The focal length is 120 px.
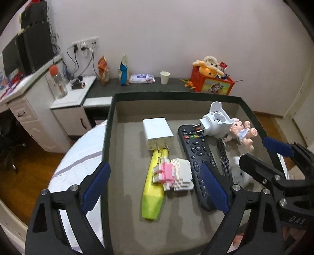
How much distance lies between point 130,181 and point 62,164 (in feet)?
0.426

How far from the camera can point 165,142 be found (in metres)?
0.175

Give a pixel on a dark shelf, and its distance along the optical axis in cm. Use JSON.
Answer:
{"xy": [141, 86], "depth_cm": 87.1}

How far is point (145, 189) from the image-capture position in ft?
0.451

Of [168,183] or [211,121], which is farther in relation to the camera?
[211,121]

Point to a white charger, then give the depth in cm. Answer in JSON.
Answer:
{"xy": [157, 131], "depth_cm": 18.0}

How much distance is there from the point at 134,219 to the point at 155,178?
6.6 centimetres

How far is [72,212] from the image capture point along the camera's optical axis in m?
0.045

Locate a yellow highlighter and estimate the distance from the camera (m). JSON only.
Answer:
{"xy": [154, 188], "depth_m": 0.138}

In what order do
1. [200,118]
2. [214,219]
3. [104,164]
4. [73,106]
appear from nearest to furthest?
[104,164], [214,219], [200,118], [73,106]

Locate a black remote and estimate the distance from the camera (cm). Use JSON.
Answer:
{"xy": [196, 156], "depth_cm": 17.2}

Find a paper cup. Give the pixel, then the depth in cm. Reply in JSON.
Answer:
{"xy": [164, 77], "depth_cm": 86.8}

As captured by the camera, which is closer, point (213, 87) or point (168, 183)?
point (168, 183)

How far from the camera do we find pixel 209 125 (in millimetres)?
187

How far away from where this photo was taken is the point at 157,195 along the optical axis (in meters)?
0.132

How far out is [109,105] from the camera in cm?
73.5

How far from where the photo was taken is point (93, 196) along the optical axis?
0.070m

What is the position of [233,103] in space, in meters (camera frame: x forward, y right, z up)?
(0.234, 0.186, 0.061)

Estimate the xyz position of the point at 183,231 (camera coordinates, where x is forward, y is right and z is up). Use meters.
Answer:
(0.114, 0.039, -0.136)

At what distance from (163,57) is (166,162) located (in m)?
0.947

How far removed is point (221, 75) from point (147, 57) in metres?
0.592

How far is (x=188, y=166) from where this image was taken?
0.490 ft

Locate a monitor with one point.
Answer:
(11, 56)
